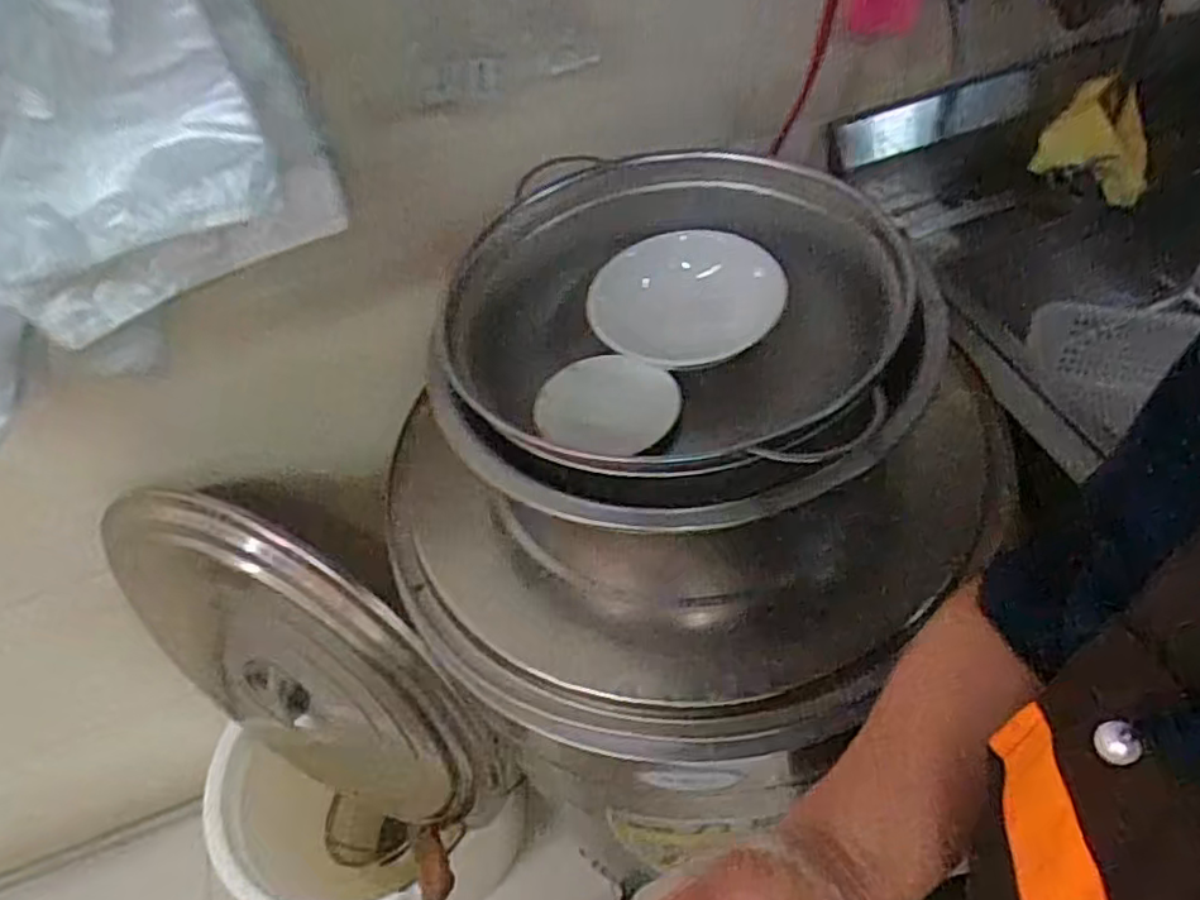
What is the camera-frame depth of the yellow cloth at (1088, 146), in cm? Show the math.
Opposite edges: (1113, 74), (1114, 207)
Physical span across the view ≈ 14.5 cm
Span in pixels = √((1114 - 1113)² + (207 - 74)²) = 133 px
Focal length ≈ 790 px
Depth = focal length · physical span / span in pixels = 790 · 14.5 / 133 = 86.1 cm
